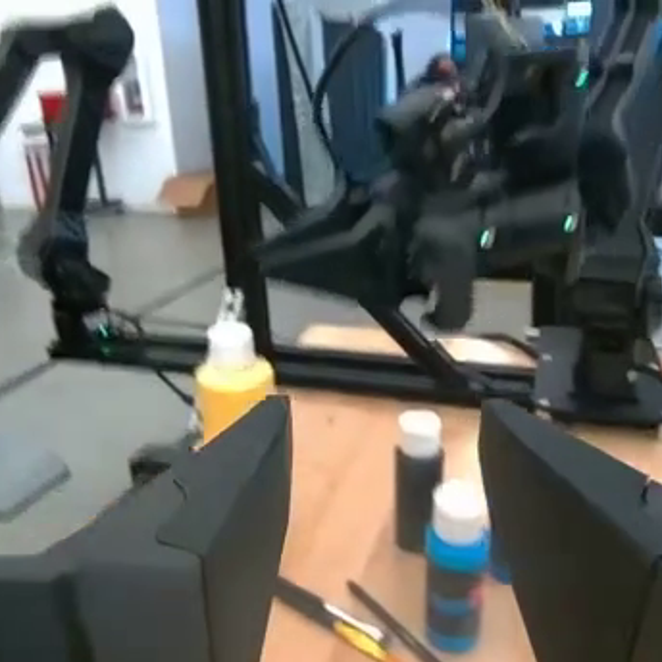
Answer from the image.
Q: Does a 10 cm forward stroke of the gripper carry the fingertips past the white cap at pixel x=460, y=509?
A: Nope.
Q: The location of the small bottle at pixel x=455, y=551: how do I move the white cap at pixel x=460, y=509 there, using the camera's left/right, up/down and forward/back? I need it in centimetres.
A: 0.2 cm to the left, 2.4 cm down, 0.4 cm forward.
